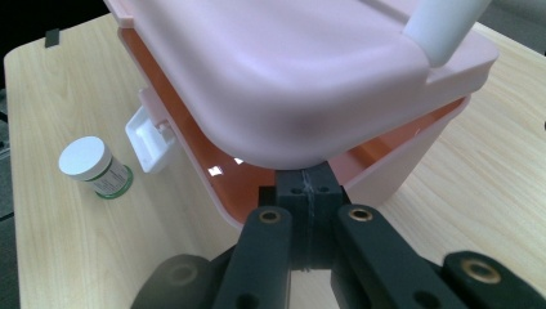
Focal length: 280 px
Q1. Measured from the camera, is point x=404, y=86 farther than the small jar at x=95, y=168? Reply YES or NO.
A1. NO

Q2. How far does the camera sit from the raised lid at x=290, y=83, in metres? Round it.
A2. 0.07 m

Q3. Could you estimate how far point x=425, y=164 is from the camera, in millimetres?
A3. 271 mm

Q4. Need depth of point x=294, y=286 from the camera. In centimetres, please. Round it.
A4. 22 cm

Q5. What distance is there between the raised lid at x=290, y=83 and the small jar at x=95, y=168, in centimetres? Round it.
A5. 23 cm

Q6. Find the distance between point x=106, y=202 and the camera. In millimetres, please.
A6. 277 mm

